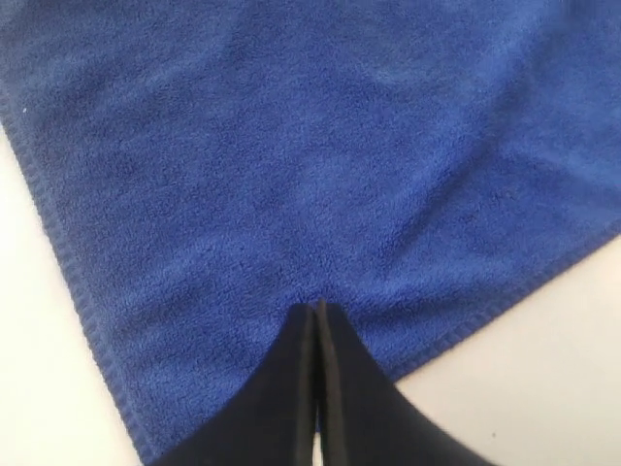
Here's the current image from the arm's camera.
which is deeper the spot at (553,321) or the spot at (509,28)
The spot at (509,28), I'd say.
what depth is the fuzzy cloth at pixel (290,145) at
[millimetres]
Estimated at 177 millimeters.
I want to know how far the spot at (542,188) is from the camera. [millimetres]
About 177 millimeters from the camera.
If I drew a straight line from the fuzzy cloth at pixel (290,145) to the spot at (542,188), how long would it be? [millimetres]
94 millimeters or so.
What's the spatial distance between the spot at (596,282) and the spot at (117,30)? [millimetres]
Close to 201 millimeters.
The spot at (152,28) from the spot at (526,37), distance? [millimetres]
I get 148 millimeters.
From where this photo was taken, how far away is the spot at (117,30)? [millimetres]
Estimated at 187 millimeters.
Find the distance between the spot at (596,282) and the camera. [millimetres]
It's roughly 172 millimeters from the lens.
